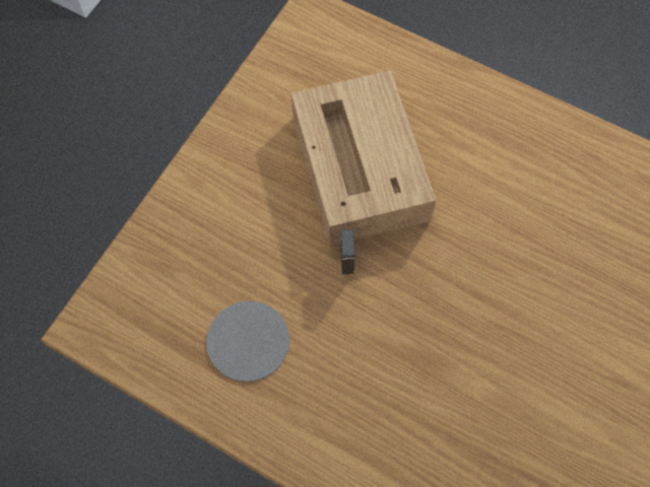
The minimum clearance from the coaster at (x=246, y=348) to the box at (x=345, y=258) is 9.2 cm.
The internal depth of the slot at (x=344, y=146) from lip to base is 3.4 cm.
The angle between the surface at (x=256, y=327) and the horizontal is 0 degrees.
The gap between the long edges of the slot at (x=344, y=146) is 2.9 cm.
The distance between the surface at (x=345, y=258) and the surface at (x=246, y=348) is 16.1 cm.
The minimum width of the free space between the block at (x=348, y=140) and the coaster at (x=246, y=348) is 10.9 cm.
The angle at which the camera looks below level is 67 degrees.
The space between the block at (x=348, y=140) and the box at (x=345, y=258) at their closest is 0.8 cm.
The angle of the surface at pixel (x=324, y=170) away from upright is 90 degrees.
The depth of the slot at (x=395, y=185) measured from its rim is 1.5 cm.
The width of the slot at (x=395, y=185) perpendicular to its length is 0.9 cm.
